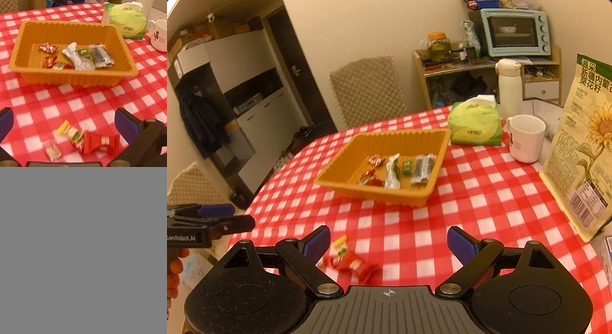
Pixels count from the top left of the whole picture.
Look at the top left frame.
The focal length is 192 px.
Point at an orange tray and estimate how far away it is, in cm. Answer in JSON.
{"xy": [28, 44], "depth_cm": 50.3}
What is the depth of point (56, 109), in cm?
37.9
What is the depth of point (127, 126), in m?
0.11
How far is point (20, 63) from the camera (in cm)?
42.1
